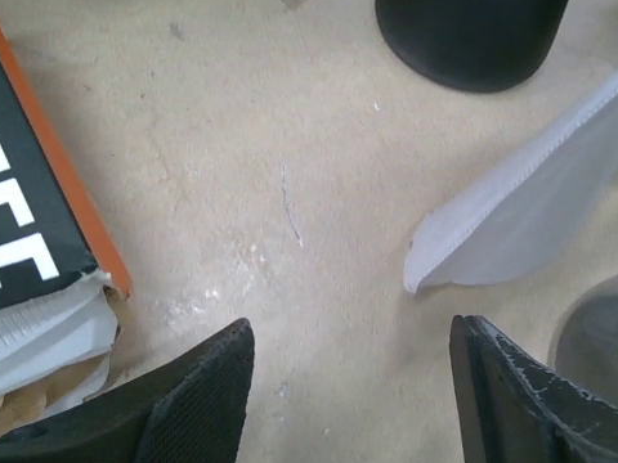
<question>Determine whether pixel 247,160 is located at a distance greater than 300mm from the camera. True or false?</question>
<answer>False.</answer>
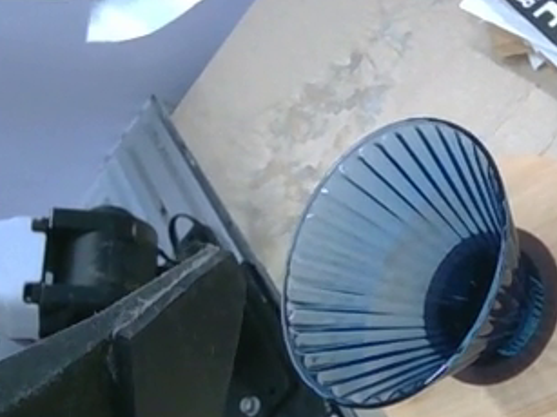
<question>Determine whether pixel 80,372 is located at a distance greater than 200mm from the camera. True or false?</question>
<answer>False.</answer>
